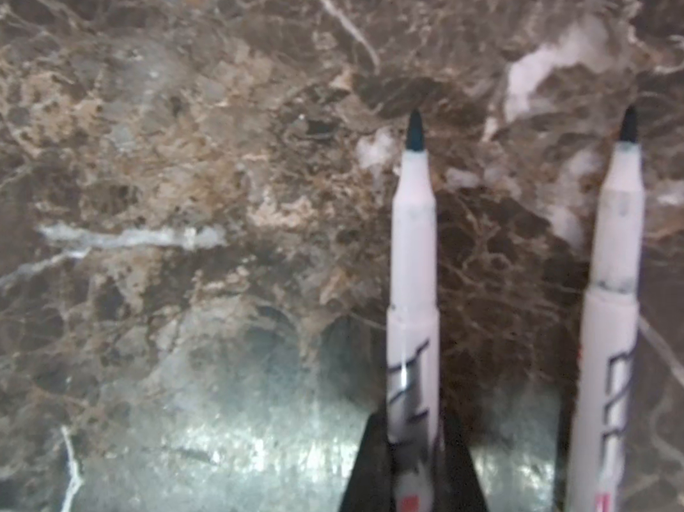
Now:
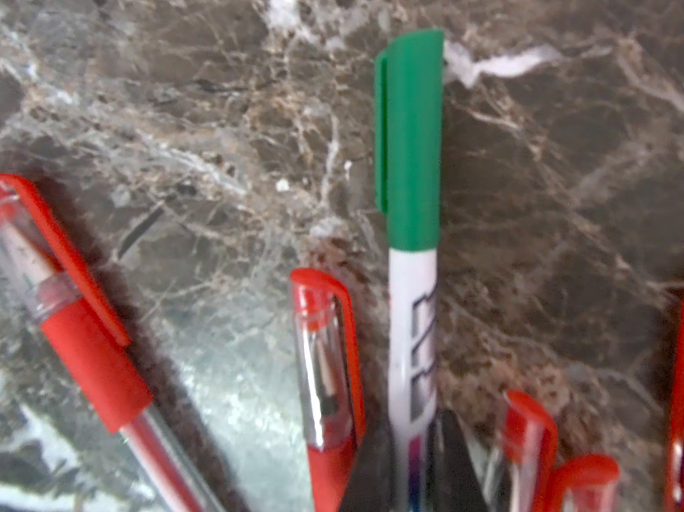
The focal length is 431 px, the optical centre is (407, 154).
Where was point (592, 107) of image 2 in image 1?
out of view
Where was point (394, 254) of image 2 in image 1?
out of view
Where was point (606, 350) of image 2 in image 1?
out of view
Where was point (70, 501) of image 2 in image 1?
out of view
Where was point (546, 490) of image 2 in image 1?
out of view
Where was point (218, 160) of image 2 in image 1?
out of view
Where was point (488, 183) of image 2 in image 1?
out of view
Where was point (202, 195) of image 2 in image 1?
out of view
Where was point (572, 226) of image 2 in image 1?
out of view
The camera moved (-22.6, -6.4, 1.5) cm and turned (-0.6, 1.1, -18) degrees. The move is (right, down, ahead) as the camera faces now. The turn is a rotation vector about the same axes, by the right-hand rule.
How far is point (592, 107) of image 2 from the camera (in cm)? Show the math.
Match in image 1: out of view, so can't triangulate
Estimated depth ≈ 9.4 cm
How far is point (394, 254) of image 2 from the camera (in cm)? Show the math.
Match in image 1: out of view, so can't triangulate
Estimated depth ≈ 8.9 cm
